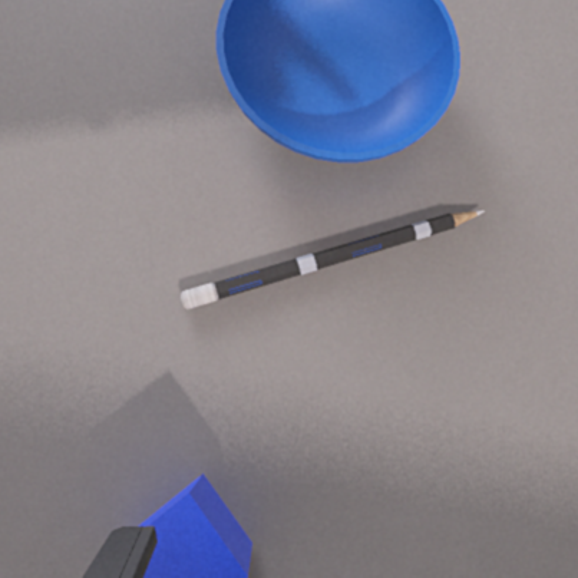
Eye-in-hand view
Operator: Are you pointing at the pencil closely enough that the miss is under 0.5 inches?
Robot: No
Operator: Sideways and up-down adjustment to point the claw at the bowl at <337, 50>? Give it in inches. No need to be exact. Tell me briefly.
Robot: That's 1 inch left and 3 inches up.
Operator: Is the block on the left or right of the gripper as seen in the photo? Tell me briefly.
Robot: Hmm, left.
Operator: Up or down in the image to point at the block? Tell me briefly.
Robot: Should be down.
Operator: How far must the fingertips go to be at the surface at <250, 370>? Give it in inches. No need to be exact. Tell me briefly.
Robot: 6 inches in a straight line.
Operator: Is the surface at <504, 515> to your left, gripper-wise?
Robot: No
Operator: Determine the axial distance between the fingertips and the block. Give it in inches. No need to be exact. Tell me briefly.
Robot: Looks like 2 inches.
